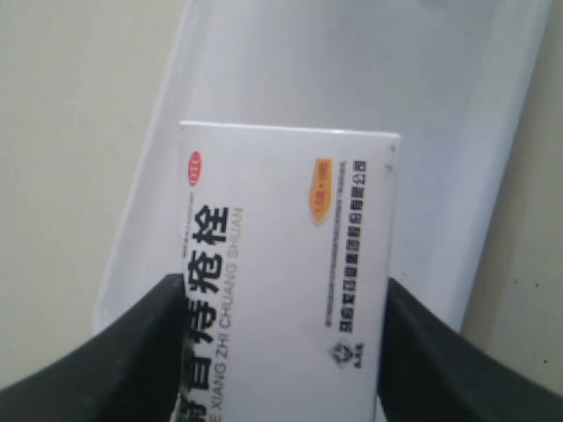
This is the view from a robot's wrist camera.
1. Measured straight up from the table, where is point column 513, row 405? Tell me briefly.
It's 4.6 in up.
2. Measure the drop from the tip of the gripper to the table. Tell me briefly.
The drop is 3.3 in.
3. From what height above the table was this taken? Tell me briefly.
It's 7.6 in up.
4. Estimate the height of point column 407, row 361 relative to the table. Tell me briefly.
Its height is 3.9 in.
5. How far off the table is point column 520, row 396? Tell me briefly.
It's 4.5 in up.
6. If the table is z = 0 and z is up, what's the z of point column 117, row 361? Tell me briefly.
Its height is 5.5 in.
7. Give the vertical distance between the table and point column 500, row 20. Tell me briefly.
It's 0.0 in up.
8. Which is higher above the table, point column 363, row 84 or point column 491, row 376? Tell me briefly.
It's point column 491, row 376.
